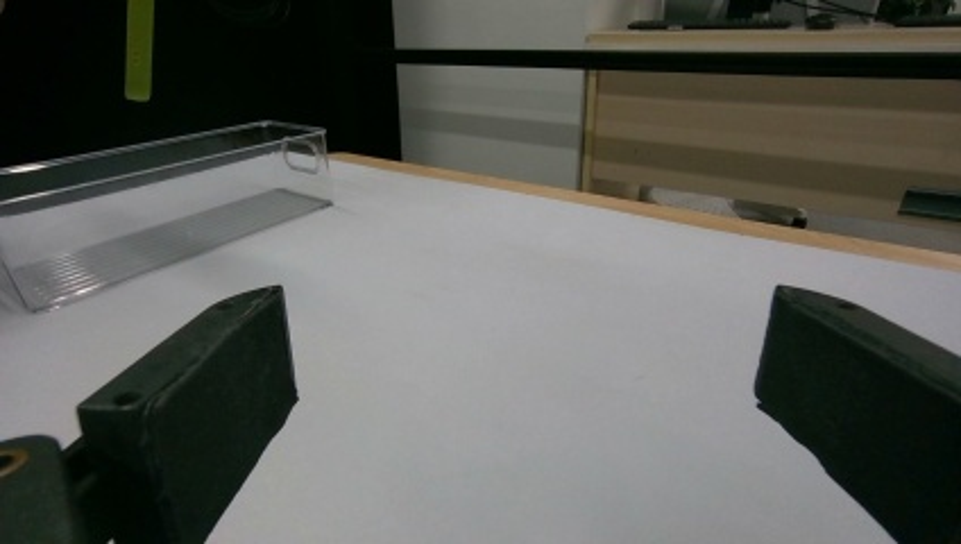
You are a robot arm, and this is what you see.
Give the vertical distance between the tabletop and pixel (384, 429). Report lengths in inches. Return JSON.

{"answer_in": 0.0}

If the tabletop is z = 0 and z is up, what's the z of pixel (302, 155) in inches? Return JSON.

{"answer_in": 2.3}

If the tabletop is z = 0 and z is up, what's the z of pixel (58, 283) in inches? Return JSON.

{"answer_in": 0.6}

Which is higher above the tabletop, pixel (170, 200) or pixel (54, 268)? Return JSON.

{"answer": "pixel (170, 200)"}

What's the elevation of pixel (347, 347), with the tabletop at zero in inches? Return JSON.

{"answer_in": 0.0}

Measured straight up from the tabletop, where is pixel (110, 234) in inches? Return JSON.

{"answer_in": 1.5}

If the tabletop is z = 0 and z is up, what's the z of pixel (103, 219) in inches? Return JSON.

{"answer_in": 1.9}

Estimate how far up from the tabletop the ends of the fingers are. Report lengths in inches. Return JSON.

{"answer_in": 4.0}

